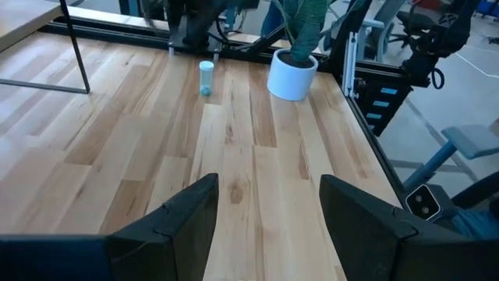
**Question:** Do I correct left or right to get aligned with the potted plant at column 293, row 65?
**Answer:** right

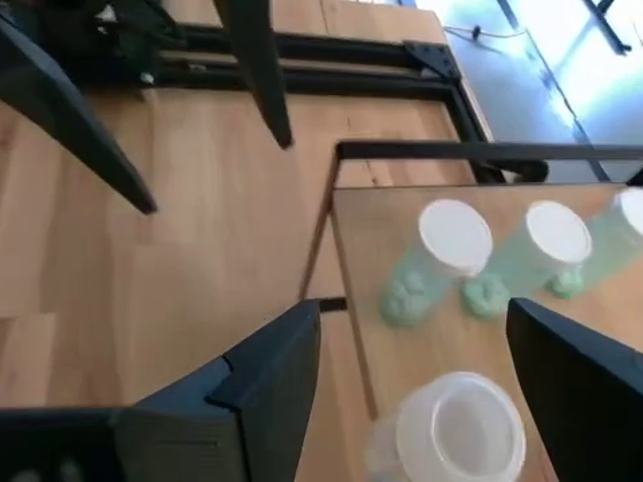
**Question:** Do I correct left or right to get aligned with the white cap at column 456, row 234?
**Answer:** right

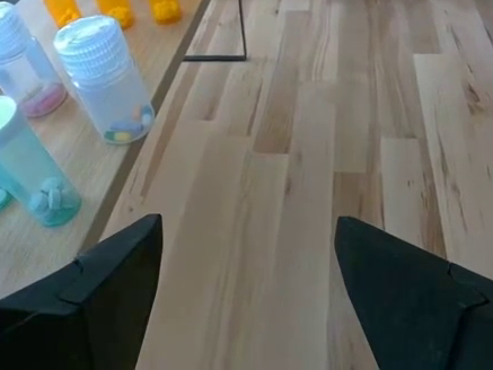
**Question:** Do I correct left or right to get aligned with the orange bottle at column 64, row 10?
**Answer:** left

